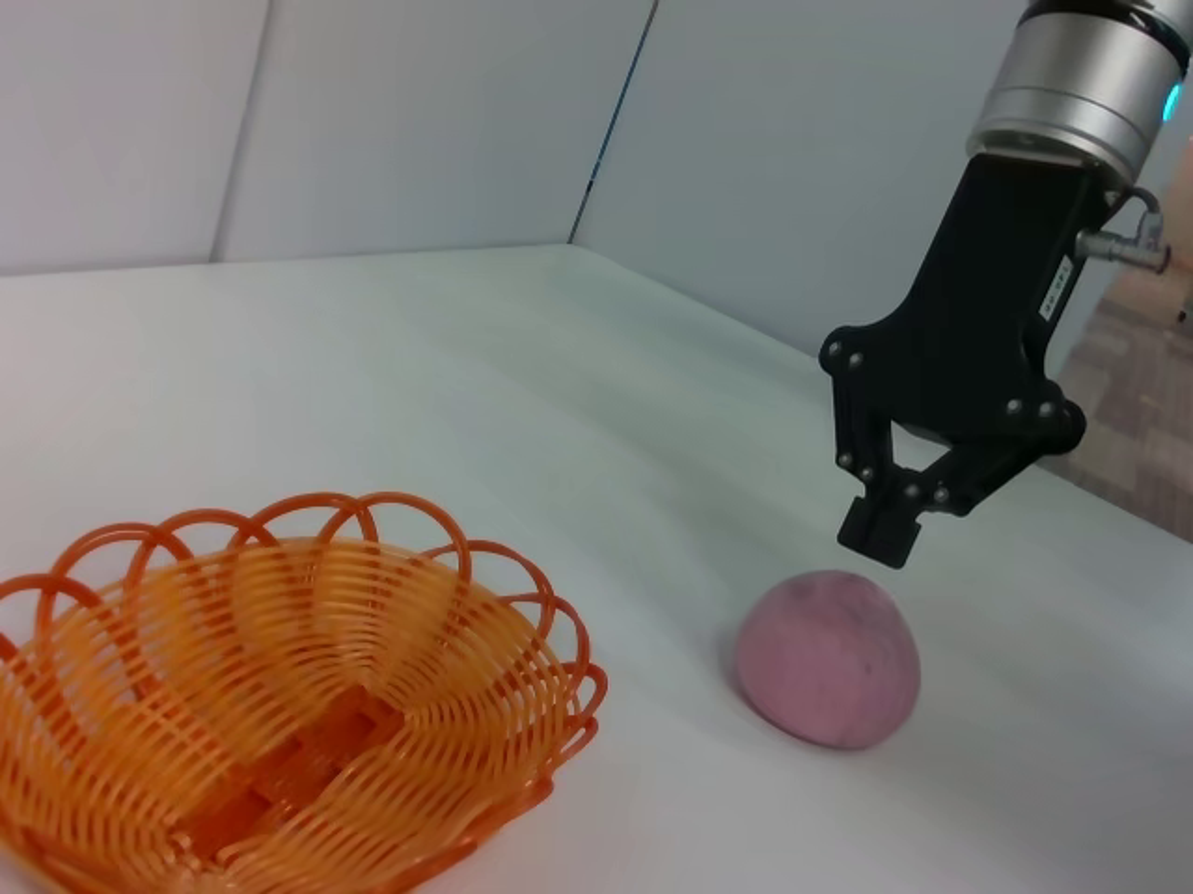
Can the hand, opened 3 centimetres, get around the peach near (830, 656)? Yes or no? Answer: no
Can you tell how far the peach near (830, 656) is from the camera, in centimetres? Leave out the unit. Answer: 38.1
